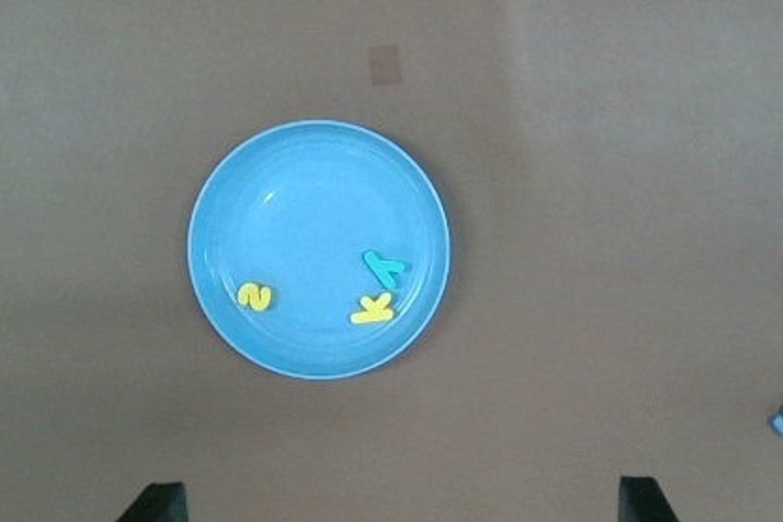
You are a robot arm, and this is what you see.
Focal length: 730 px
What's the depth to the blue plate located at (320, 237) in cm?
The camera is 57.3 cm from the blue plate located at (320, 237).

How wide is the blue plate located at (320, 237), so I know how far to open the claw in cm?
Maybe 19.9 cm.

